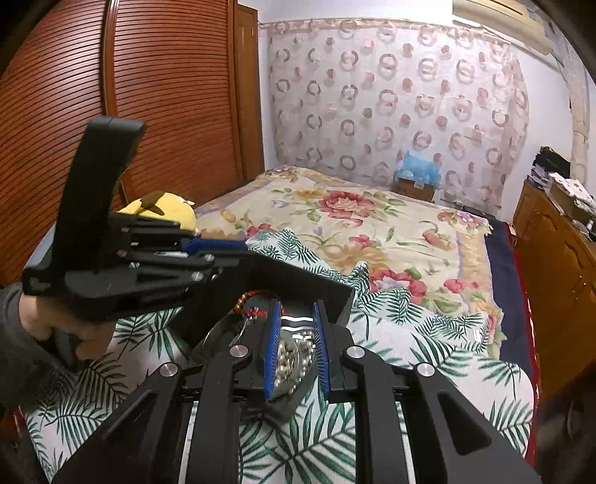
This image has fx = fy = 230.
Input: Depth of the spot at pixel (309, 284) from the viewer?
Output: 228 millimetres
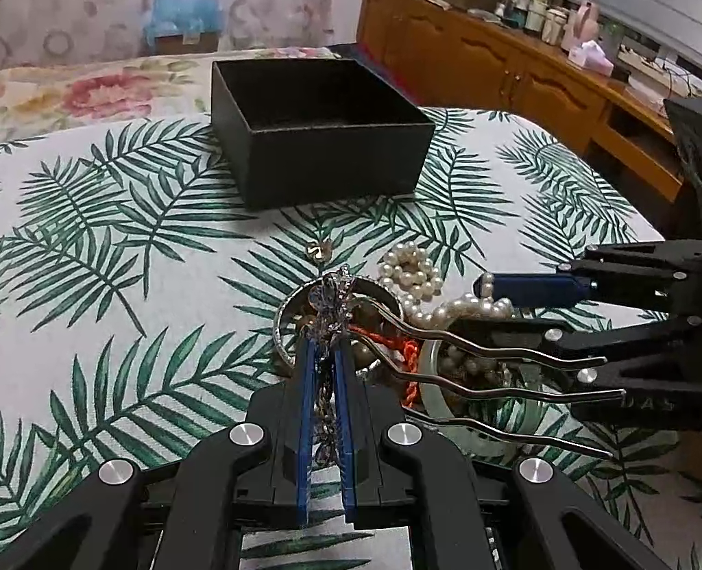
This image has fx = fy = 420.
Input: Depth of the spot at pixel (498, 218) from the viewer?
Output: 304 millimetres
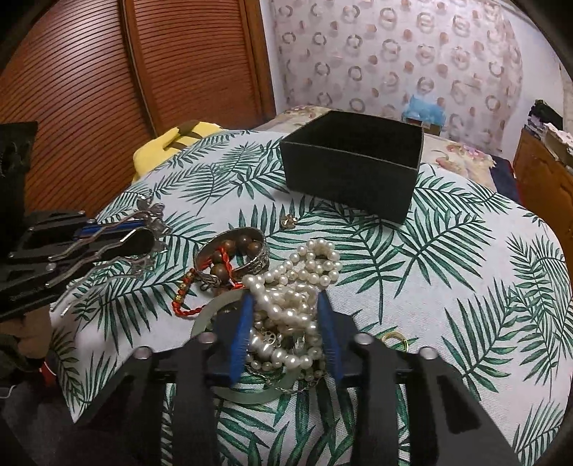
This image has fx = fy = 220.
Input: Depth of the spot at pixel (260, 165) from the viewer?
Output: 286 millimetres
